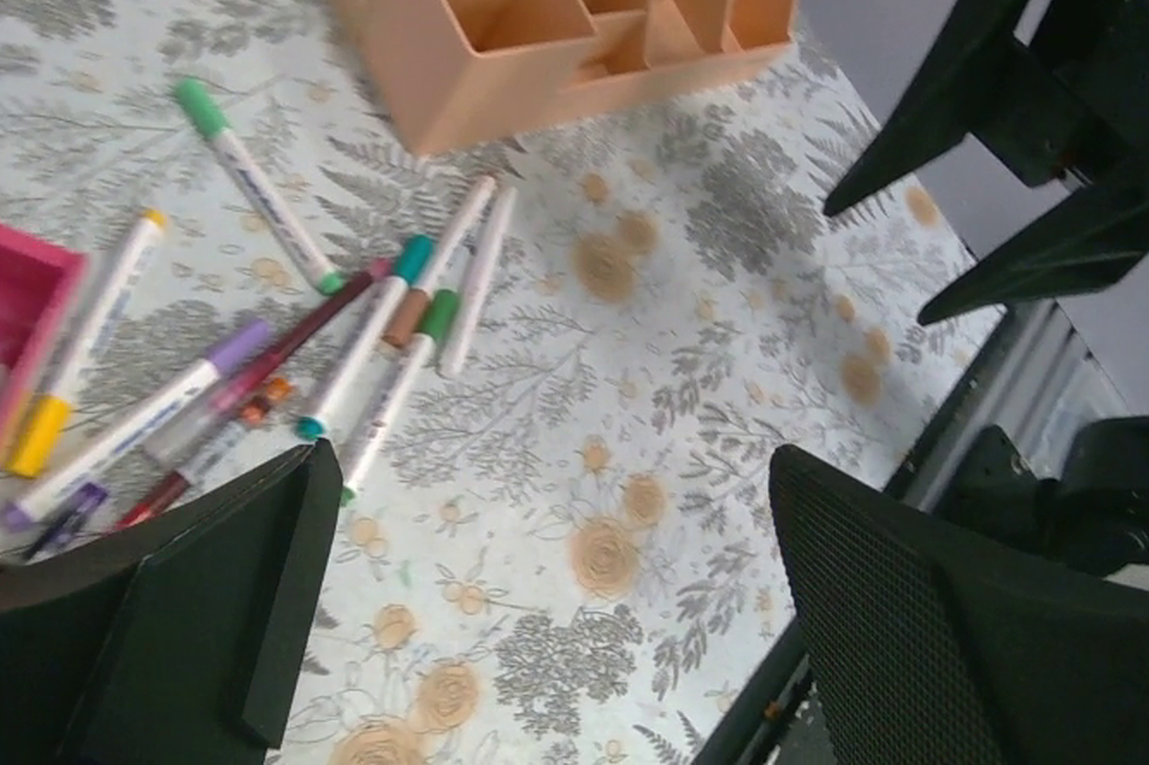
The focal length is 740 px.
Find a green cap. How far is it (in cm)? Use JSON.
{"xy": [193, 100], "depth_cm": 35.5}
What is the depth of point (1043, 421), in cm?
63.8
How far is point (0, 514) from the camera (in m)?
0.27
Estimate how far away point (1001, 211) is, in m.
0.69
